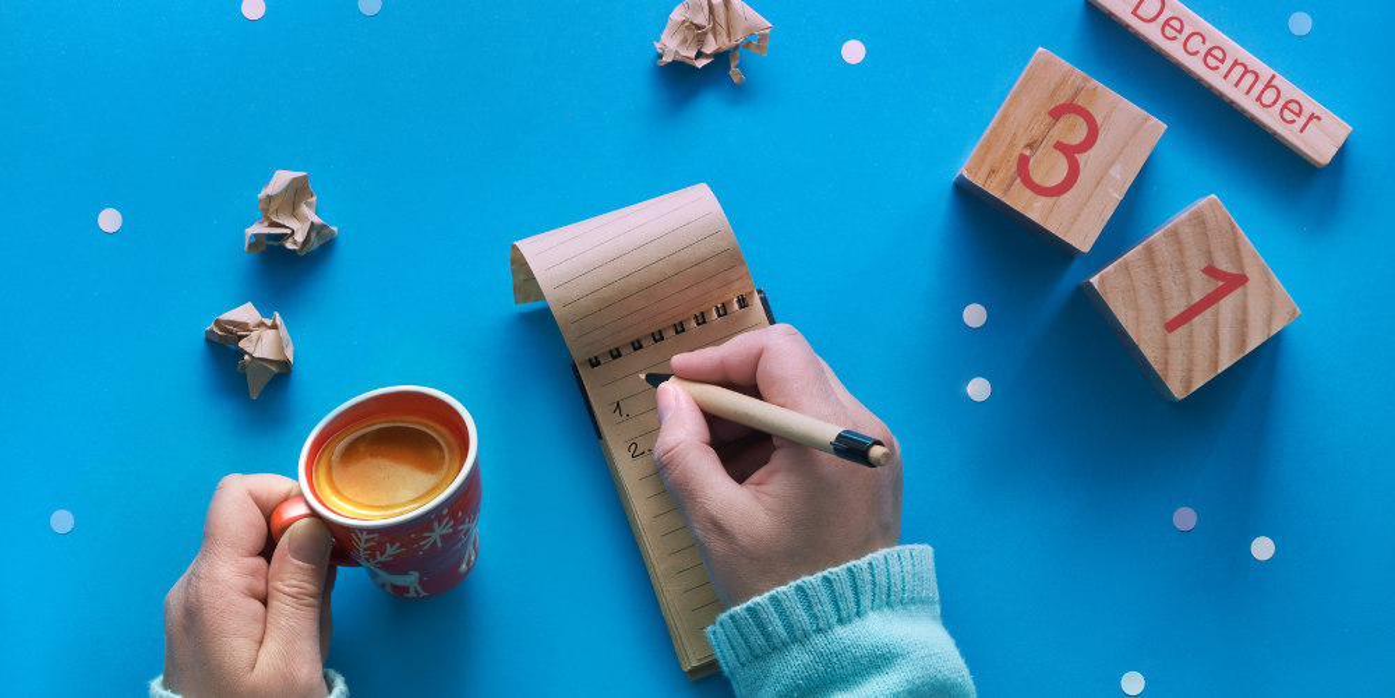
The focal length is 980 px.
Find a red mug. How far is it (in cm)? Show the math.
Location: (410, 533)
Edge pixels: (366, 394), (427, 595)
Apparent size = sqrt((427 - 366)**2 + (595 - 394)**2) = 210 px
True size ~ 7.8 cm
Distance from the camera = focal length * true size / apparent size = 980 * 7.8 / 210 = 36.4 cm
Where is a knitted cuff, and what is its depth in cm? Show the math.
Location: (825, 603)
Edge pixels: (713, 645), (933, 567)
Apparent size = sqrt((933 - 713)**2 + (645 - 567)**2) = 233 px
True size ~ 9.0 cm
Distance from the camera = focal length * true size / apparent size = 980 * 9.0 / 233 = 37.9 cm
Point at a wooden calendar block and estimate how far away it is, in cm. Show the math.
Location: (1190, 299)
Edge pixels: (1115, 332), (1265, 265)
Apparent size = sqrt((1265 - 1115)**2 + (332 - 265)**2) = 164 px
True size ~ 7.5 cm
Distance from the camera = focal length * true size / apparent size = 980 * 7.5 / 164 = 44.8 cm
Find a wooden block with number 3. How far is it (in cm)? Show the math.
Location: (1060, 152)
Edge pixels: (1013, 219), (1105, 88)
Apparent size = sqrt((1105 - 1013)**2 + (219 - 88)**2) = 160 px
True size ~ 7.3 cm
Distance from the camera = focal length * true size / apparent size = 980 * 7.3 / 160 = 44.7 cm
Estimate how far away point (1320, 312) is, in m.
0.479
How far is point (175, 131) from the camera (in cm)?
46.0
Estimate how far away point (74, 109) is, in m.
0.459
